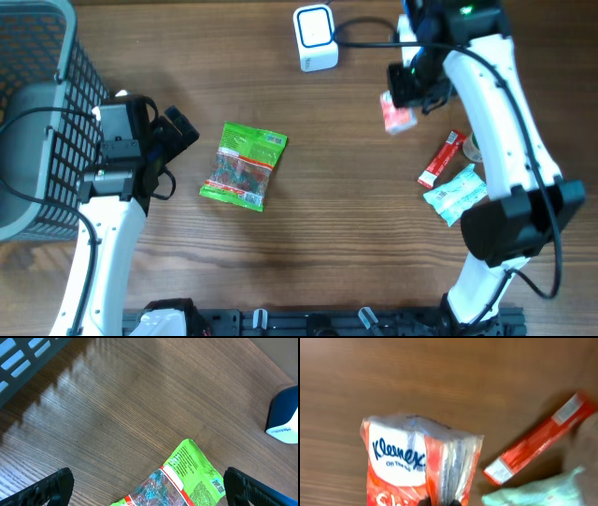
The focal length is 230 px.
The z-distance from the camera to the tissue pack at <395, 484> is 10.9 cm.
The z-distance from the camera to the surface at <500, 414> is 29.3 cm.
The z-distance from the camera to the surface at <596, 380> is 28.2 cm.
The z-distance from the camera to the surface at <359, 502> is 33.0 cm.
The z-distance from the camera to the surface at <588, 373> is 28.0 cm.
The z-distance from the camera to the surface at <308, 365> is 27.1 cm.
Along the camera's viewing axis, the surface at <357, 455> is 30.7 cm out.
